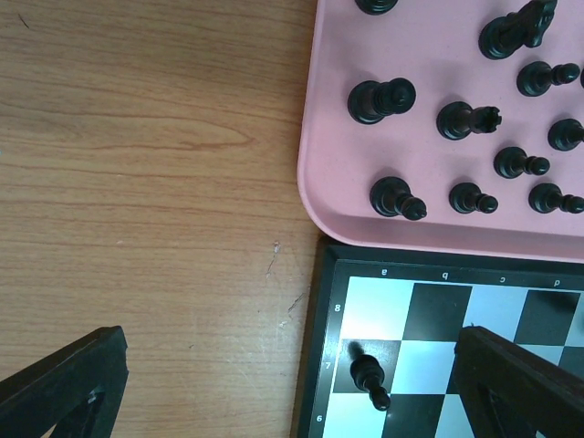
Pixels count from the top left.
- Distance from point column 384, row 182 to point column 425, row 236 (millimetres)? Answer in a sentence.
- Point column 425, row 236 and point column 384, row 182 are 34mm apart.
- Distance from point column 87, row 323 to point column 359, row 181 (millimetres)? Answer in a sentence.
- Point column 359, row 181 and point column 87, row 323 are 149mm apart.
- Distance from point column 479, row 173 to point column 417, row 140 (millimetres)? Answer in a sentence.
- Point column 417, row 140 and point column 479, row 173 are 37mm apart.
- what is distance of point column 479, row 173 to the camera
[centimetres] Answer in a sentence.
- Seen from the camera, point column 479, row 173 lies at a depth of 17.5cm.
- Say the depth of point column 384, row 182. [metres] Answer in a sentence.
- Seen from the camera, point column 384, row 182 lies at a depth of 0.166m.
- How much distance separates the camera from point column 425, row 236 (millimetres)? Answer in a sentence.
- Looking through the camera, point column 425, row 236 is about 172mm away.
